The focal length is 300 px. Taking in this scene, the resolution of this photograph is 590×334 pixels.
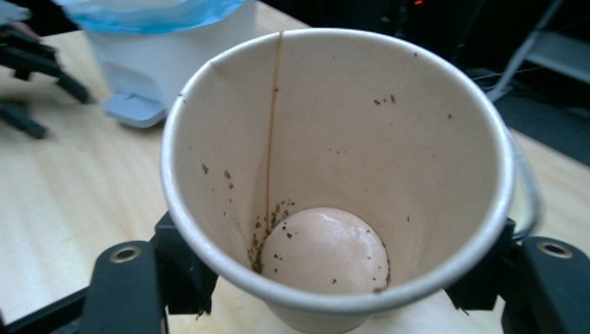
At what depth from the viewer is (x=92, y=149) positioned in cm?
33.9

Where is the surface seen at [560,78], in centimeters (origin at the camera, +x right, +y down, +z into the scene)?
(155.2, -51.5, 175.6)

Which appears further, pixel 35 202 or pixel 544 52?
pixel 544 52

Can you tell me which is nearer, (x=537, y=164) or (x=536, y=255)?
(x=536, y=255)

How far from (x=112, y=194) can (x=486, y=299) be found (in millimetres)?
321

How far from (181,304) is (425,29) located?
2.230 meters

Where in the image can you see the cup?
[334,173]

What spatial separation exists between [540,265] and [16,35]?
490mm

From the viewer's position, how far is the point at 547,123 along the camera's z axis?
64.88 inches

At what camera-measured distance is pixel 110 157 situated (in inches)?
13.11

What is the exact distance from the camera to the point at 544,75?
1.787 m

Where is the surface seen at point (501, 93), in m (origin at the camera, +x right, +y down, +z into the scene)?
(1.208, -0.425, 1.751)

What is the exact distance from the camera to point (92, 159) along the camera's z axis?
1.082ft

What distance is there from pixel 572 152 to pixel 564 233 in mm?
1605

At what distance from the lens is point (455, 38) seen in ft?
5.328

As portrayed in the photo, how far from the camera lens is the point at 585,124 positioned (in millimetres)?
1673

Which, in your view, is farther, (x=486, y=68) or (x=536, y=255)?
(x=486, y=68)

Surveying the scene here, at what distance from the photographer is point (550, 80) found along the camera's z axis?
178.5cm
